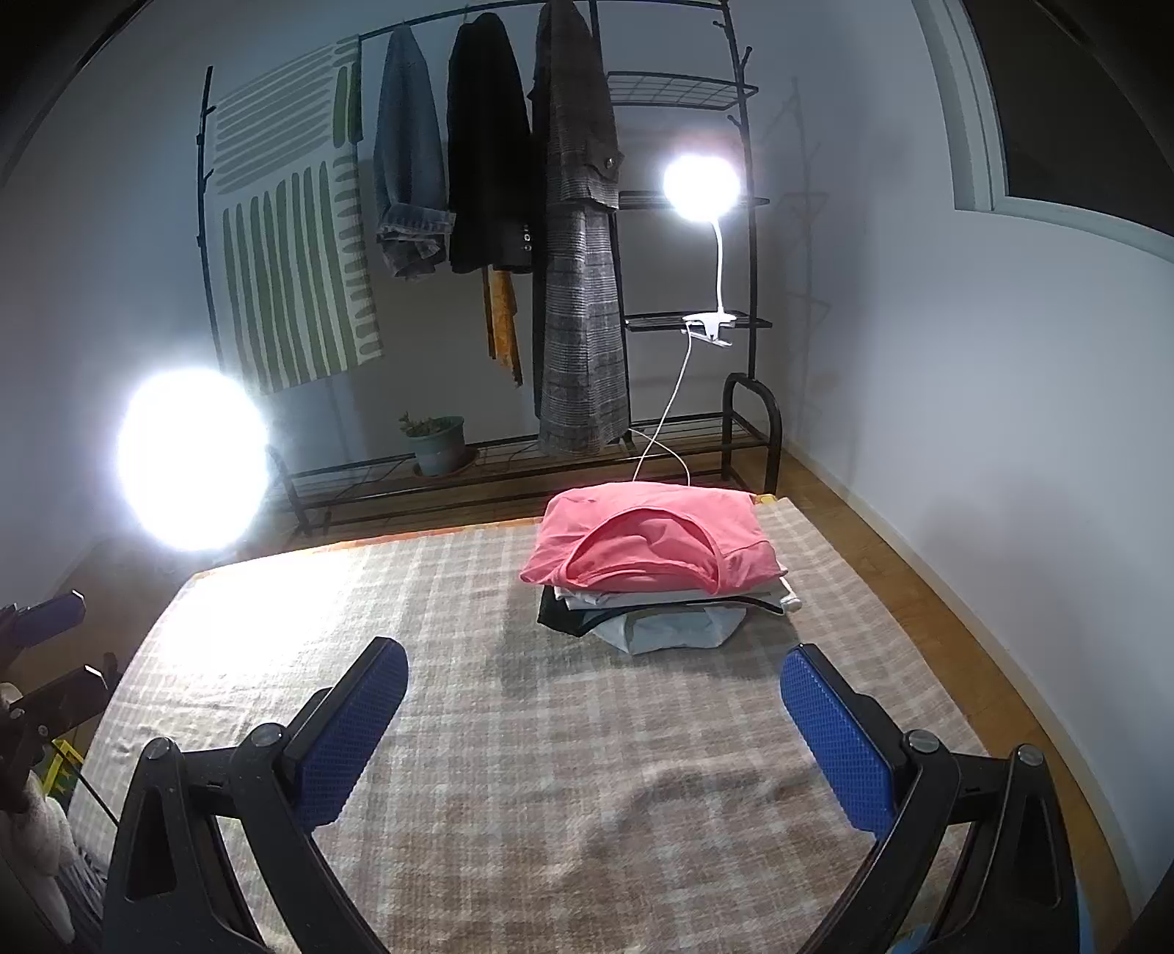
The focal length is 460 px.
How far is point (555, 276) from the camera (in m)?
0.74
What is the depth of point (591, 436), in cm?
90.9
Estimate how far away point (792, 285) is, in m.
1.42
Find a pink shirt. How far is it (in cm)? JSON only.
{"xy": [654, 542], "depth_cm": 51.6}
